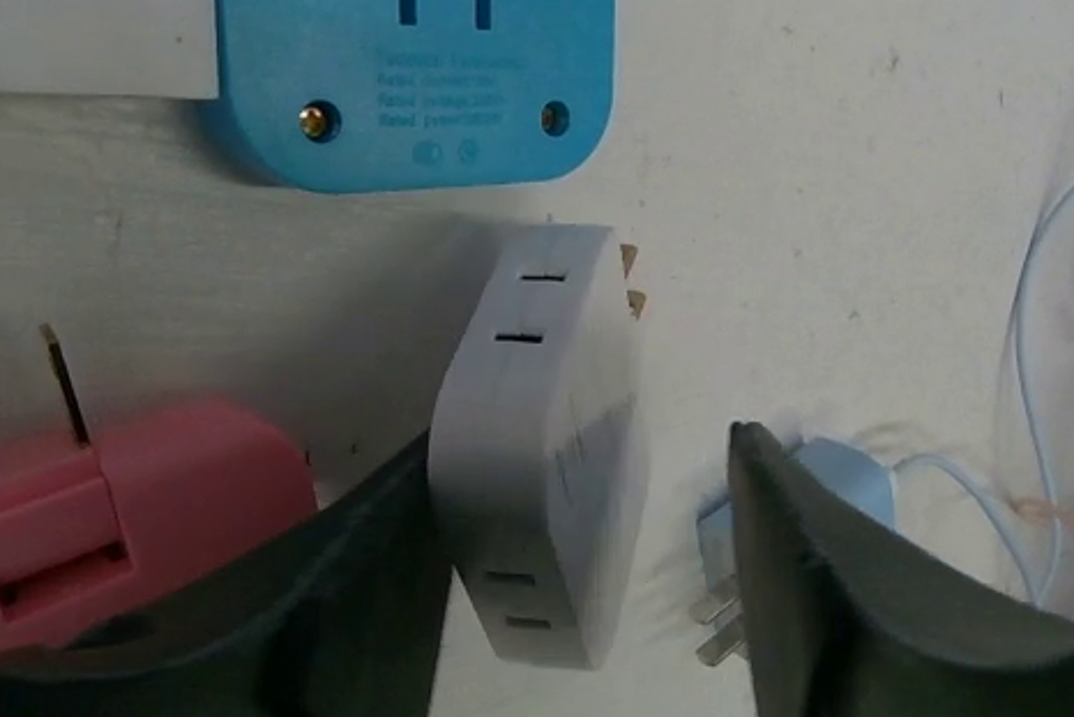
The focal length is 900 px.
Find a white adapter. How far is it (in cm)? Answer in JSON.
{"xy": [538, 464], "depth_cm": 11.8}
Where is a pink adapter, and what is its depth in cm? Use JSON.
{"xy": [67, 531], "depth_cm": 11.3}
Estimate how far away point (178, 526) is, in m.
0.121
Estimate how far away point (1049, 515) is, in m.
0.357
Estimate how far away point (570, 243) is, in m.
0.146
